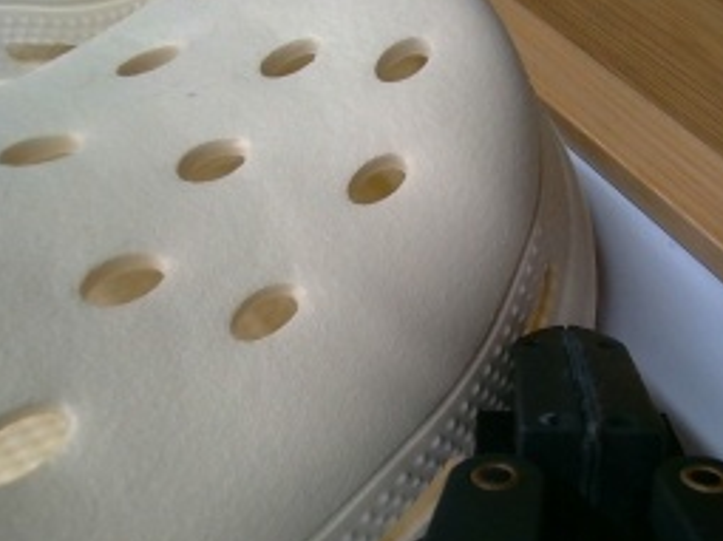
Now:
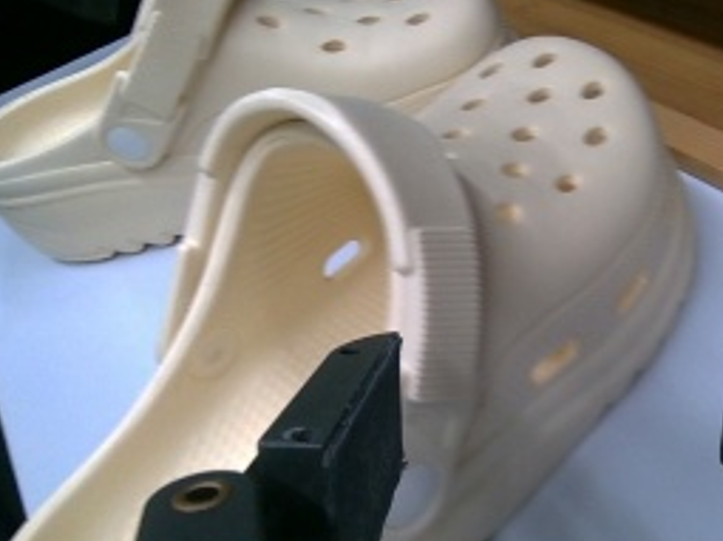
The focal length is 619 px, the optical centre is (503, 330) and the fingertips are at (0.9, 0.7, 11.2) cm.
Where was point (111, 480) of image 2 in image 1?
out of view
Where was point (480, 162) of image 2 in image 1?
[39, 258]
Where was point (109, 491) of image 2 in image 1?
out of view
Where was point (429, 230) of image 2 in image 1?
out of view
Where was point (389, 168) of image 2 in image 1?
out of view
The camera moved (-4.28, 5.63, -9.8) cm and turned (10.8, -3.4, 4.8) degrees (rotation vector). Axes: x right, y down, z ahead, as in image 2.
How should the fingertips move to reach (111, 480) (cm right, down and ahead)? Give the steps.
Match in image 1: out of view, so can't triangulate
Estimated depth ≈ 17.2 cm
Right of the camera = (x − centre x) × depth / focal length = (111 − 503) × 17.2 / 619 = -10.9 cm
Down from the camera = (y − centre y) × depth / focal length = (480 − 330) × 17.2 / 619 = 4.2 cm
Offset = (right, down, depth) − fingertips = (-10.9, 4.2, 17.2) − (0.9, 0.7, 11.2) = (-11.8, 3.5, 6.0) cm
Between the fingers? no
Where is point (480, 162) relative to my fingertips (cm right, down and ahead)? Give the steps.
Match in image 1: (39, 258)
Lens distortion: small
Without the rotation = (39, 258) rotated by (-10.8, 3.4, -4.8) degrees = (94, 412)
Shift in x = 94 − 480 = -386 px
Pixels from centre = 94 − 503 = -409 px
Depth = (focal length × move right − pixels from centre × move ahead) / shift = (619 × (-4.28) − (-409) × (-9.8)) / (-386) = (-2649.32 − 4008.2) / (-386) = -6657.52 / (-386) = 17.2 cm
Right of the camera = (x − centre x) × depth / focal length = (480 − 503) × 17.2 / 619 = -0.6 cm
Down from the camera = (y − centre y) × depth / focal length = (162 − 330) × 17.2 / 619 = -4.7 cm
Offset = (right, down, depth) − fingertips = (-0.6, -4.7, 17.2) − (0.9, 0.7, 11.2) = (-1.5, -5.4, 6.0) cm
Between the fingers? no
